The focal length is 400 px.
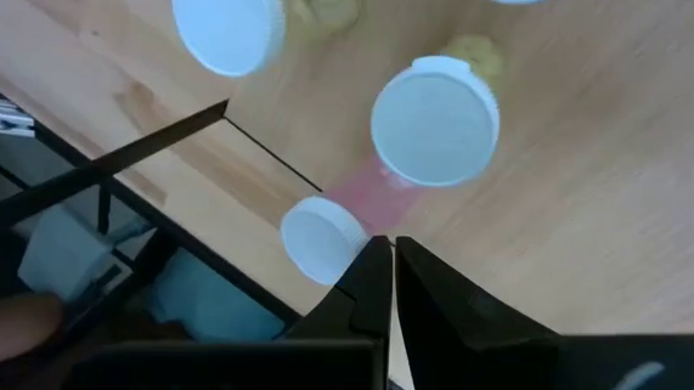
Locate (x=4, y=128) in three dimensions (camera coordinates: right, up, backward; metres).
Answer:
(-0.272, 0.053, -0.320)

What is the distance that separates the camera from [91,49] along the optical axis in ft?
0.85

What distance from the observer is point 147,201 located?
1.026ft

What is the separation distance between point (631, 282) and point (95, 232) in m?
0.57

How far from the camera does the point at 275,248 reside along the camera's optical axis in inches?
11.00

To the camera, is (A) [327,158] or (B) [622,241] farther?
(A) [327,158]

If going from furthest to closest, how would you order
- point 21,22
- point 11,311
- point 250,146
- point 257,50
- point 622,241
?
point 11,311 > point 21,22 > point 250,146 > point 622,241 > point 257,50

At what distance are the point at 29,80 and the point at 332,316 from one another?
0.35 m

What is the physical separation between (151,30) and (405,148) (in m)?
0.21

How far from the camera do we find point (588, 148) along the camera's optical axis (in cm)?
12.7

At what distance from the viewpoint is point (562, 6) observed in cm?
11.1

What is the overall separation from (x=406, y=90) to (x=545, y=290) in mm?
122

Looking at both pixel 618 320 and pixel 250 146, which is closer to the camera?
pixel 618 320

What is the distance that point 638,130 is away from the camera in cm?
11.9

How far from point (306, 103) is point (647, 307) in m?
0.15

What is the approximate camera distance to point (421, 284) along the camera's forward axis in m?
0.08

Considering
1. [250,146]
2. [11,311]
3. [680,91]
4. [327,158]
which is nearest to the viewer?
[680,91]

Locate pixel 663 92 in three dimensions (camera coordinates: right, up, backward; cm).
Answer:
(9.3, 3.0, -11.2)

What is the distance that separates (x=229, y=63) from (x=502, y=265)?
0.423 ft

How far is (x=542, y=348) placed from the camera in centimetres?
3.8

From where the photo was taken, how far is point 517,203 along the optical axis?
146 mm

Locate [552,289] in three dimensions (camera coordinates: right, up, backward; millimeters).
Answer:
(83, -38, -158)

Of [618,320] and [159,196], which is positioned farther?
[159,196]
